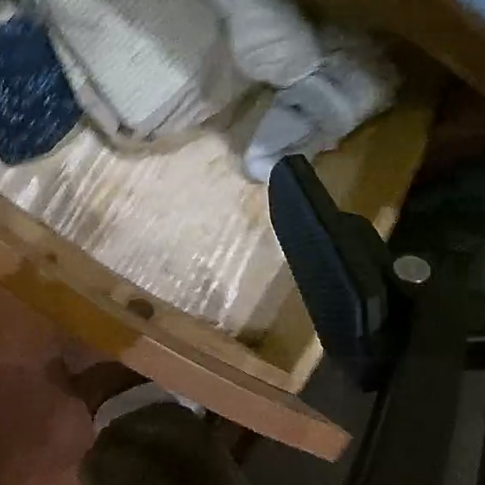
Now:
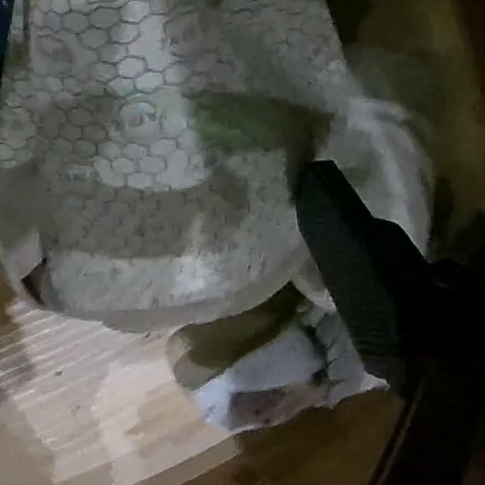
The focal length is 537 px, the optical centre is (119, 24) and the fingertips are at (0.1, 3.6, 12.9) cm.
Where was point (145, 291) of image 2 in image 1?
[166, 100]
